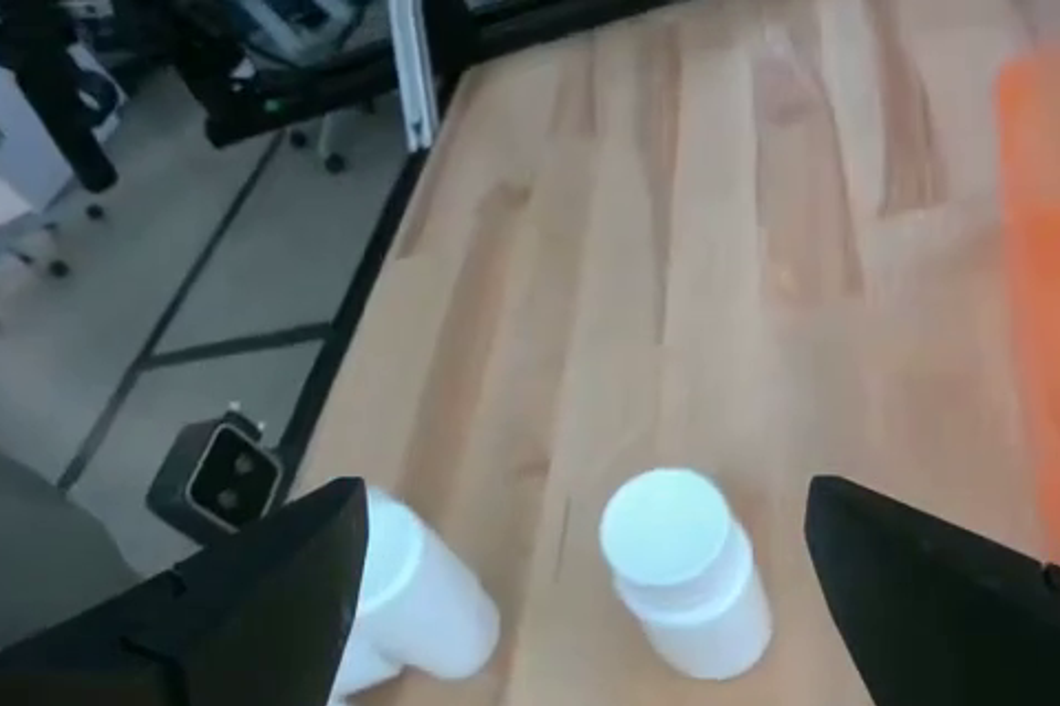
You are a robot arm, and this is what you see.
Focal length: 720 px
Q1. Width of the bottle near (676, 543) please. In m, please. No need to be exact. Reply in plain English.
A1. A grasp on the bottle near (676, 543) requires a jaw opening of about 0.04 metres.

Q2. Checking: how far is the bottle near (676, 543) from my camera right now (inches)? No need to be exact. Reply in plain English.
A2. The bottle near (676, 543) is at a depth of 8 inches.

